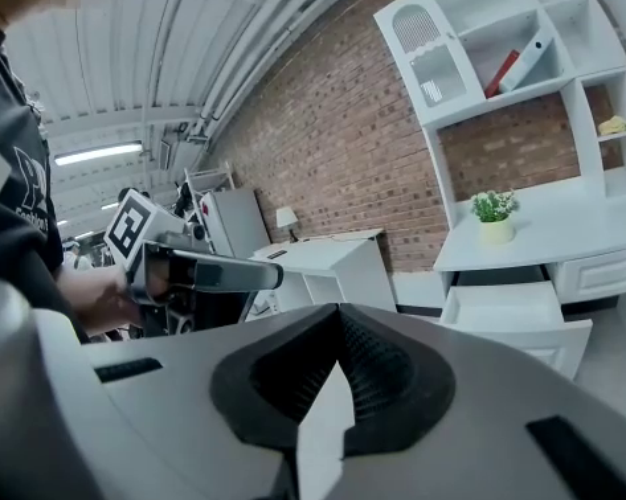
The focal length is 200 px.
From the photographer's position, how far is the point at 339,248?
4.270 feet

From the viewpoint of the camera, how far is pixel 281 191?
2.096 m

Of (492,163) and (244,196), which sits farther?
(244,196)

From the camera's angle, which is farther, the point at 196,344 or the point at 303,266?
the point at 303,266

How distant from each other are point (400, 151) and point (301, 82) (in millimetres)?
1103

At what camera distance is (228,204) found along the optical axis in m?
2.198

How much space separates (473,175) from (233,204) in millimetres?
2300

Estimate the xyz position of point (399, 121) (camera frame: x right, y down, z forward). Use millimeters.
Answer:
(524, -788, 990)

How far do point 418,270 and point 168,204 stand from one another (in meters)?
4.880

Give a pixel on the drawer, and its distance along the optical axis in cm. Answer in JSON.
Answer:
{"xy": [511, 312], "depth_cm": 46.6}

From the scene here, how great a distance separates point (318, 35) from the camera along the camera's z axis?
104.1 centimetres

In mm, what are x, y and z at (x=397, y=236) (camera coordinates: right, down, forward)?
(602, -86, 1345)

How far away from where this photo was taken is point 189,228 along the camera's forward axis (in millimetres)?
226

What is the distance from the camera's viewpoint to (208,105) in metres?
1.808

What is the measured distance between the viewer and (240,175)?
2.627 meters

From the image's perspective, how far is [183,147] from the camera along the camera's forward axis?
109.17 inches

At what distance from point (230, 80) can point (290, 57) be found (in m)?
0.721
